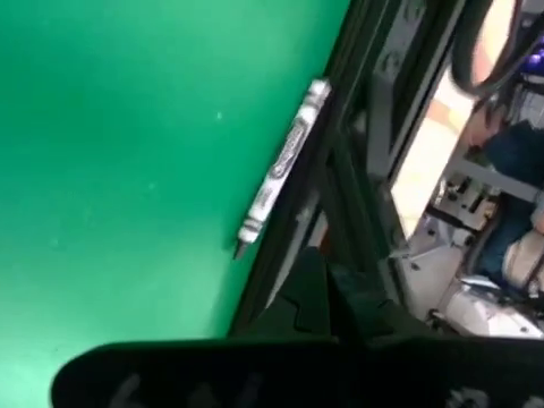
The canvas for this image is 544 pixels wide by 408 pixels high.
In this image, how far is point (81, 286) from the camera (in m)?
0.126

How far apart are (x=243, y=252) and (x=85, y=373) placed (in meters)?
0.129

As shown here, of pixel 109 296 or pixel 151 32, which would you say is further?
pixel 109 296

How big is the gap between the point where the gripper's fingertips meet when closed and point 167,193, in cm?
6.1

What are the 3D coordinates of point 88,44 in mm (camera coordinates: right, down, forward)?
(-48, -41, 97)

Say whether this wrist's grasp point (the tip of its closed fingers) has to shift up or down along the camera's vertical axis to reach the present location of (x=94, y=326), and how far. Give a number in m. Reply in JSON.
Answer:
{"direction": "down", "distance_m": 0.026}

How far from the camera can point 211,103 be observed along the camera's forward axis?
128 mm

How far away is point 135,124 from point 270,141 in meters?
0.056

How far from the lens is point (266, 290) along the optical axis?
172 mm

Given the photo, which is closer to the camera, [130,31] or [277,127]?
[130,31]

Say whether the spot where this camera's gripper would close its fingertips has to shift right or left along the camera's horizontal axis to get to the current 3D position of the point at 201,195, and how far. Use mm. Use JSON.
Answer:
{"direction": "left", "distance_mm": 42}

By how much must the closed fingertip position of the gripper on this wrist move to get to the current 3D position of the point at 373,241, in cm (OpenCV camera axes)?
(2.8, -0.3, 4.6)

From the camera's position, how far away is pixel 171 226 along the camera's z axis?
13.9 cm

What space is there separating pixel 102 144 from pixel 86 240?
0.033 m

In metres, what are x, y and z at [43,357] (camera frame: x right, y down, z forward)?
(-0.079, 0.053, 0.129)

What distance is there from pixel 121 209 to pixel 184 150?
0.094 feet

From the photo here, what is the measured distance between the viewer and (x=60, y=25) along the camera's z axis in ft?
0.300

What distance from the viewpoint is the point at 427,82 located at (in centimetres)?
19.4

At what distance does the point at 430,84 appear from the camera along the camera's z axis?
198mm

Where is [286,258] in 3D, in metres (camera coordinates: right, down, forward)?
(0.007, 0.025, 0.168)

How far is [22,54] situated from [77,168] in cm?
3.2

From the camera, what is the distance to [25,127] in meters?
0.097

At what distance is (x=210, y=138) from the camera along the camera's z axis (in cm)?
13.4

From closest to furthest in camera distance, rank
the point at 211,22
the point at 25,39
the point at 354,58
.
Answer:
the point at 25,39 < the point at 211,22 < the point at 354,58

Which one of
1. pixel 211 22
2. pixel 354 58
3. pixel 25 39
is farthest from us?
pixel 354 58

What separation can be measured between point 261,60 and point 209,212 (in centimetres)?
6.1

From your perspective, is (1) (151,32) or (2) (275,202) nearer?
(1) (151,32)
